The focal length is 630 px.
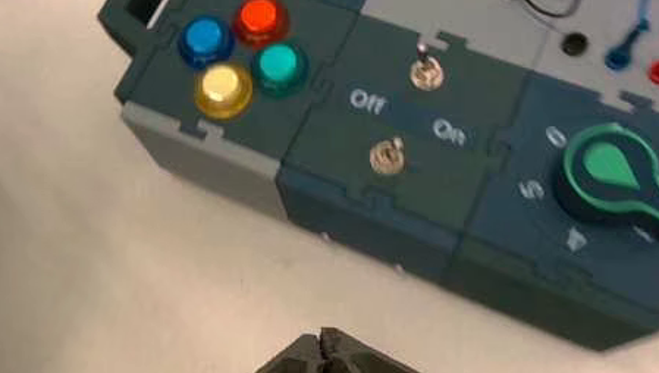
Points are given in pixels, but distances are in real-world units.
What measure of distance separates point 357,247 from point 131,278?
153 mm

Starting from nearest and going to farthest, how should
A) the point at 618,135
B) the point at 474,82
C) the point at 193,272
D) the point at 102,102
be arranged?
the point at 618,135
the point at 474,82
the point at 193,272
the point at 102,102

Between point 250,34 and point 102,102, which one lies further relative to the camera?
point 102,102

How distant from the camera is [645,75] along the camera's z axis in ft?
1.148

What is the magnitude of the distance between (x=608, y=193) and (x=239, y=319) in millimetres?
223

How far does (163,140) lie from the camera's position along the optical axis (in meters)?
0.367

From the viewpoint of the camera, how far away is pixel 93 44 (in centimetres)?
48.4

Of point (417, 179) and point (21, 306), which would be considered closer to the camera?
point (417, 179)

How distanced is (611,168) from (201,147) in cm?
21.1

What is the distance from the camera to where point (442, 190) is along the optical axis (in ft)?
1.086

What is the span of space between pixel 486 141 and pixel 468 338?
0.395ft

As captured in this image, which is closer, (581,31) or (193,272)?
(581,31)

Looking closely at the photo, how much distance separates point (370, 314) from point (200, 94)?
6.60 inches

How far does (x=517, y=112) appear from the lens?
1.136 ft

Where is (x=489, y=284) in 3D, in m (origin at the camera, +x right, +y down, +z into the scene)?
(0.085, 0.053, 0.338)

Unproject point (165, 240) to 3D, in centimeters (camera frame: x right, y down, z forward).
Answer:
(-11.2, 3.7, 41.6)

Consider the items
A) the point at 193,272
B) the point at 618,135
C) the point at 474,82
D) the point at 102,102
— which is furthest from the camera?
the point at 102,102

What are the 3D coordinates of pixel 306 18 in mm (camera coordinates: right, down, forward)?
(-15, -99, 379)

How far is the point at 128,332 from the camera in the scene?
0.394m

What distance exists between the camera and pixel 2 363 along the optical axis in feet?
1.291

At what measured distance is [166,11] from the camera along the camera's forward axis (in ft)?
1.275

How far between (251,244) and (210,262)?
3.0 centimetres

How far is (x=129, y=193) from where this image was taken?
43.2cm
